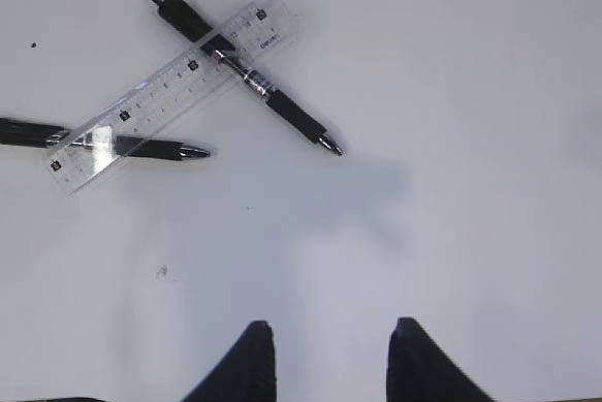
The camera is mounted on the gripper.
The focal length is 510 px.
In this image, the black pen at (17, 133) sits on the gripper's left.
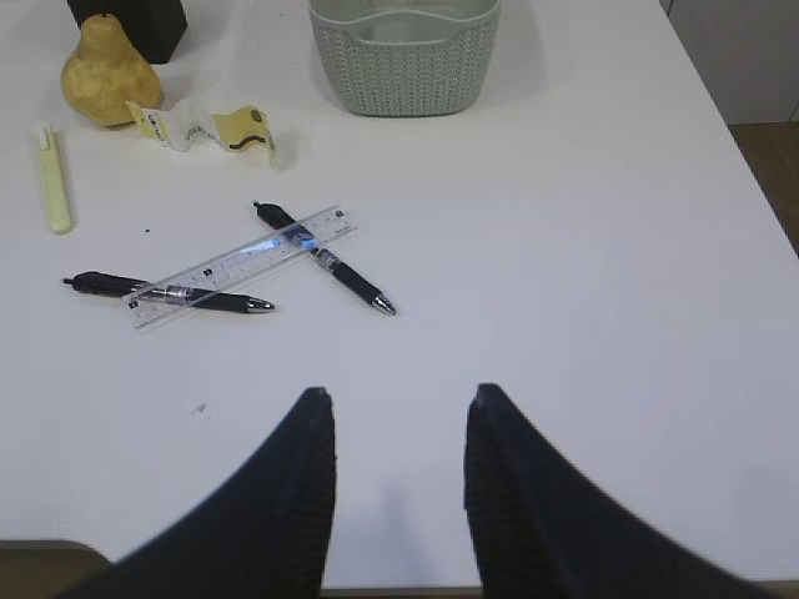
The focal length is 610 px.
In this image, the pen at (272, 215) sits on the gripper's left.
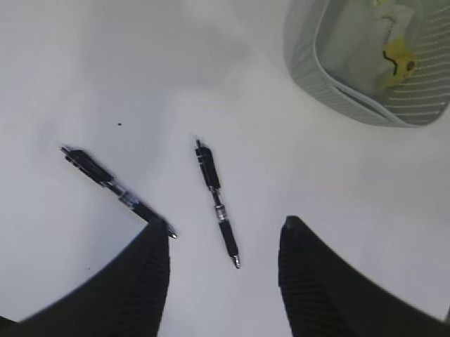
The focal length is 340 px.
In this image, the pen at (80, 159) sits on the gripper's left.
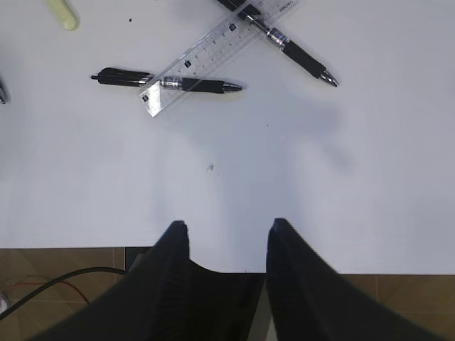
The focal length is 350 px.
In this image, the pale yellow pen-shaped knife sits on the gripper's left.
